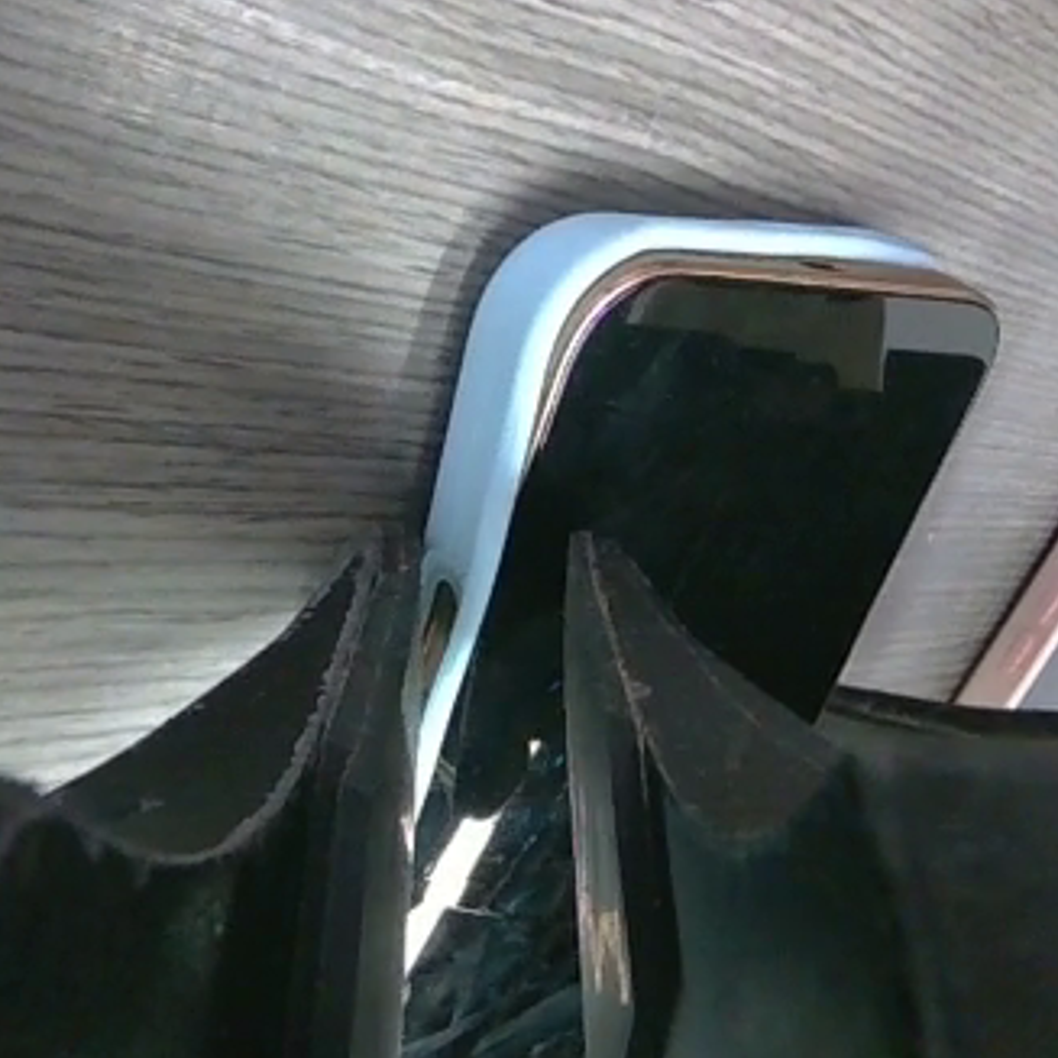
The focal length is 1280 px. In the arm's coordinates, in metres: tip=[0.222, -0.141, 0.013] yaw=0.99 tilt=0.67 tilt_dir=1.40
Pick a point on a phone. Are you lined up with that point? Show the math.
Phone: at (732, 399)
Spot straight below the gripper: (444, 511)
Error right in the picture ≈ 0.030 m
Error up in the picture ≈ 0.015 m
Picture right, in the arm's axes = (cos(yaw), sin(yaw)) = (cos(0.99), sin(0.99)) = (0.549, 0.836)
Picture up, in the arm's axes = (-sin(yaw), cos(yaw)) = (-0.836, 0.549)
Move = error right · picture right + error up · picture up = 0.030 · (0.549, 0.836) + 0.015 · (-0.836, 0.549) = (0.004, 0.033) m
Target = tip + move = (0.222, -0.141) + (0.004, 0.033) = (0.226, -0.108) m
Length of the move = √(0.004² + 0.033²) = 0.033 m
Lined up (within 0.02 m)? 0.033 ≥ 0.02, so no
